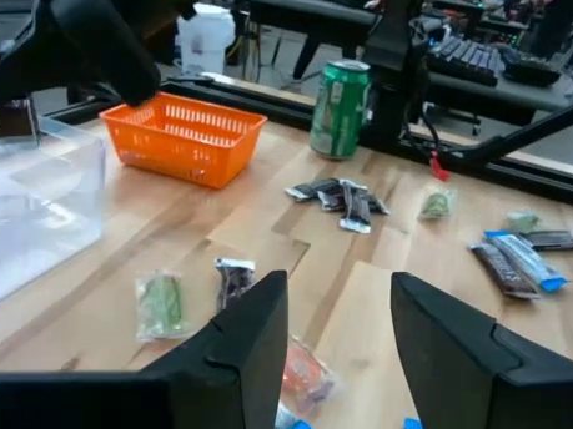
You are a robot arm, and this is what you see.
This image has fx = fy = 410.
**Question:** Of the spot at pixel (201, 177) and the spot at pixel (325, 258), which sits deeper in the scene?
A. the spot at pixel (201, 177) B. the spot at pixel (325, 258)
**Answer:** A

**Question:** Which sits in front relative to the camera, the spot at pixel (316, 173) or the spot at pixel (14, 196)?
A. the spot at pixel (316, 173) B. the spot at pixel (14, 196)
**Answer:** B

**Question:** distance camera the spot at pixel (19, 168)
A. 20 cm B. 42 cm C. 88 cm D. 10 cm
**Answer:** B

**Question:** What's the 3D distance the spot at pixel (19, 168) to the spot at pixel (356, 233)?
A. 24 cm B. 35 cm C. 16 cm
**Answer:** B

